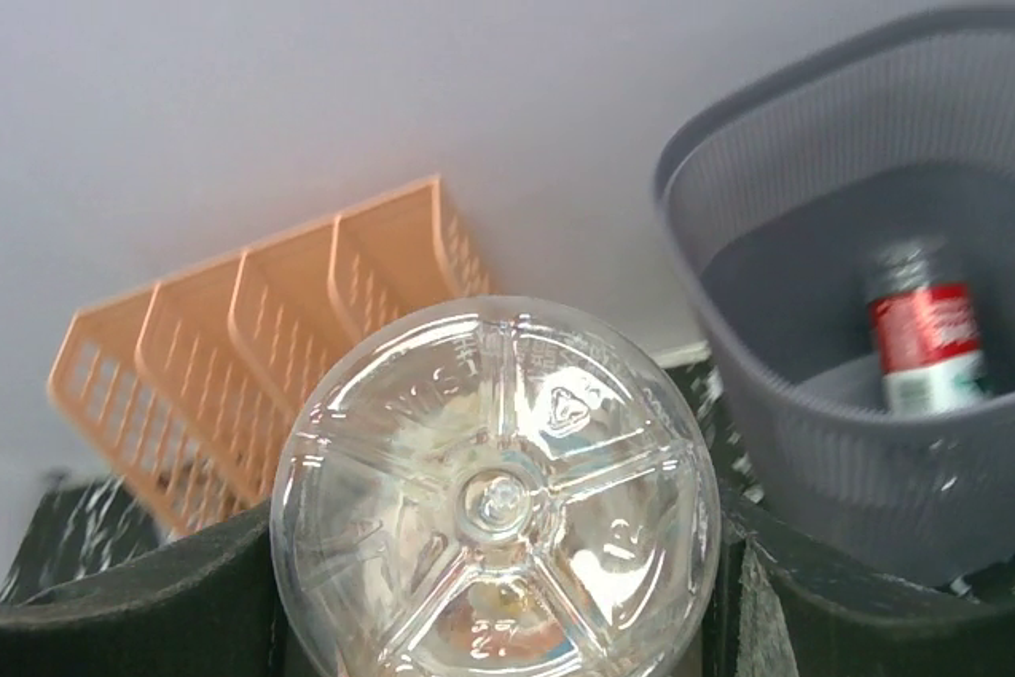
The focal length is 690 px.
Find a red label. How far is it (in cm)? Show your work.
Position in the image: (924, 319)
Edge pixels: (916, 292), (933, 363)
Apparent span = sqrt((933 - 916)^2 + (363 - 292)^2) = 73 px
Real span ≈ 5.2 cm
Distance = focal length * real span / apparent span = 690 * 5.2 / 73 = 49.2 cm
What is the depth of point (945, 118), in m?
0.42
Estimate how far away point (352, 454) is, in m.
0.10
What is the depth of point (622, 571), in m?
0.10
